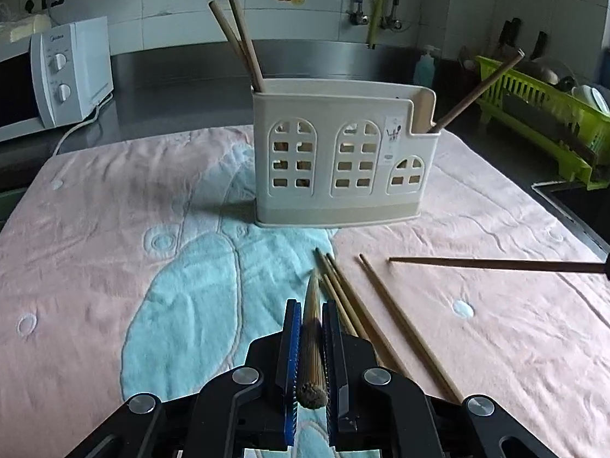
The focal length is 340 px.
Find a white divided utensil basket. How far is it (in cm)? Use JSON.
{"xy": [344, 153], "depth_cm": 31.4}
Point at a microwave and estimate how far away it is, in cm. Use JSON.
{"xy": [44, 79], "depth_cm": 51.5}
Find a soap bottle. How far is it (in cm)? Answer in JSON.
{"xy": [423, 75], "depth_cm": 102.5}
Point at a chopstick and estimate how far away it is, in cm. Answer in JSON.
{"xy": [511, 62], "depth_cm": 24.0}
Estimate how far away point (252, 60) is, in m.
0.252
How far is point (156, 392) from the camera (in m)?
0.196
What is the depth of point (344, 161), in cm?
32.0
